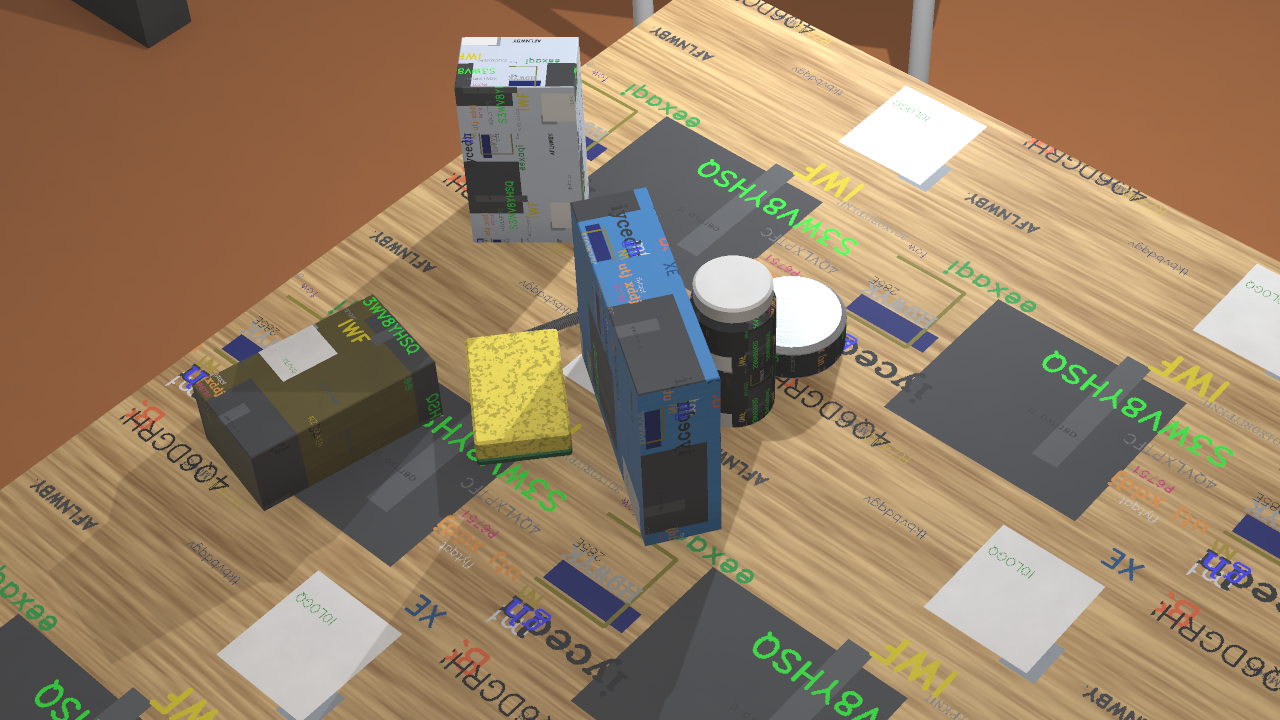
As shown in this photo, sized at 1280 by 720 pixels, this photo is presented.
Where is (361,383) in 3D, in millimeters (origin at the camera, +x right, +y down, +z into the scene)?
(-206, 17, 1601)

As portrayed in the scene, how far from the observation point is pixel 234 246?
9.336 feet

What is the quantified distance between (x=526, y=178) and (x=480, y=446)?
246mm

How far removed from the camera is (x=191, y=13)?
3189 millimetres

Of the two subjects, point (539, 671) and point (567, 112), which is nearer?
point (539, 671)

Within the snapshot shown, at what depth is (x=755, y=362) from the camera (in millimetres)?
1586

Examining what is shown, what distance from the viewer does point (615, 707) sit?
4.829 ft

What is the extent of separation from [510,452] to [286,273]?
125.9cm

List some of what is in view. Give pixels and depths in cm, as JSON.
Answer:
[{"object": "sponge", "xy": [518, 397], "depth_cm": 163.4}, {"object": "box", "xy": [521, 136], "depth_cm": 170.1}]

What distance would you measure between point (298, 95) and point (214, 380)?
1504 mm

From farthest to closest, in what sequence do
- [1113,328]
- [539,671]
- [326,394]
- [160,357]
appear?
1. [160,357]
2. [1113,328]
3. [326,394]
4. [539,671]

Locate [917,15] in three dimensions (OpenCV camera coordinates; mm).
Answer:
(363, -451, 2837)

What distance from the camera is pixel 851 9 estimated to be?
10.314 ft

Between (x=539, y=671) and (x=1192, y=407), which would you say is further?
(x=1192, y=407)

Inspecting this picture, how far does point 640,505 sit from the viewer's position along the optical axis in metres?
1.54

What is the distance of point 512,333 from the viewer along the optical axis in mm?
1680

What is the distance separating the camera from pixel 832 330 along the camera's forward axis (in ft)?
5.44

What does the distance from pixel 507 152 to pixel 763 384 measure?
0.943 feet
